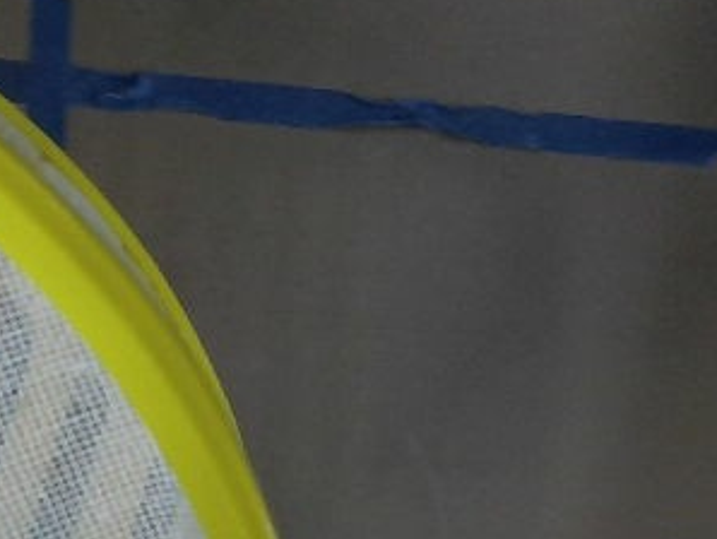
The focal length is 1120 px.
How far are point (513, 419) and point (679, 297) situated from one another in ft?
0.181

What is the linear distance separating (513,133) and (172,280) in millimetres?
95

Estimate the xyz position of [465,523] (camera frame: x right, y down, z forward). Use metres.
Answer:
(0.029, 0.070, 0.313)

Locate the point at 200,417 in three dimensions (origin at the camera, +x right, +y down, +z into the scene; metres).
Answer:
(-0.017, 0.016, 0.119)

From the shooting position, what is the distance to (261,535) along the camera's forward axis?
0.125 metres

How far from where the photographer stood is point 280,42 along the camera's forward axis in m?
0.281

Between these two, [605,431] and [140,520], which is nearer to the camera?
[140,520]

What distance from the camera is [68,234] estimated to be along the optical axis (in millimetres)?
112

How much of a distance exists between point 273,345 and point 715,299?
0.121m

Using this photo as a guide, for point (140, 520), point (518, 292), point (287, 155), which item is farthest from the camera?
point (518, 292)

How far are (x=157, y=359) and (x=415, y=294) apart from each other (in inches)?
7.35

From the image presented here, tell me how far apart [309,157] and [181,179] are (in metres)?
0.033

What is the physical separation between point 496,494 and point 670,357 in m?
0.060

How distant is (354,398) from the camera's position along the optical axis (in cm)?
30.0

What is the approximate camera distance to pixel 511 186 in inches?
11.83

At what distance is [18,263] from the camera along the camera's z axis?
0.375 ft

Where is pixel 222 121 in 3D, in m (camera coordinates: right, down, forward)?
(-0.034, -0.037, 0.280)

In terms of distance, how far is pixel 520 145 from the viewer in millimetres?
299

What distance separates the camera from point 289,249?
11.39 inches

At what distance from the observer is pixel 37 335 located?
0.502ft

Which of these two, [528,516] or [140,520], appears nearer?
[140,520]

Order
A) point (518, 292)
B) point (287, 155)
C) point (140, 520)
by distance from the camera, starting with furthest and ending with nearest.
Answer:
point (518, 292) > point (287, 155) > point (140, 520)
